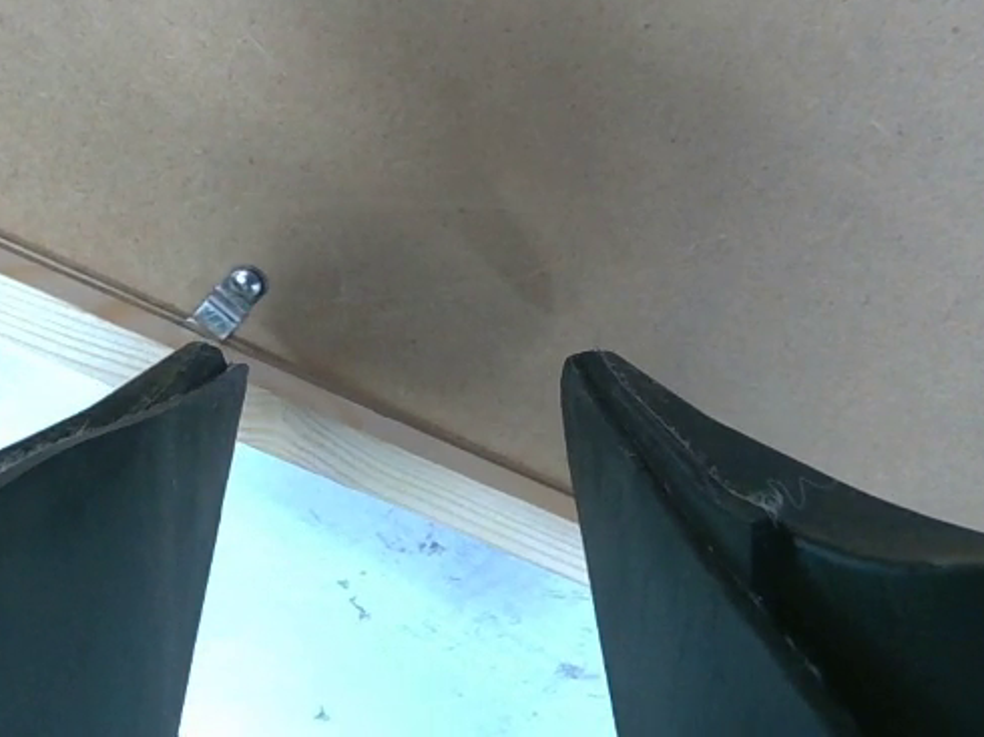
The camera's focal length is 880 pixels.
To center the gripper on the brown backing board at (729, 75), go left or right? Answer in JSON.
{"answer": "right"}
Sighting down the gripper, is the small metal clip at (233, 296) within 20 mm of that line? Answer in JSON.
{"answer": false}
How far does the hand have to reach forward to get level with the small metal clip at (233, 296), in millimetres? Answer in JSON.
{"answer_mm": 24}
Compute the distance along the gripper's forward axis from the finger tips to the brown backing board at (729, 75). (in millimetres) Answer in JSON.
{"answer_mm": 37}
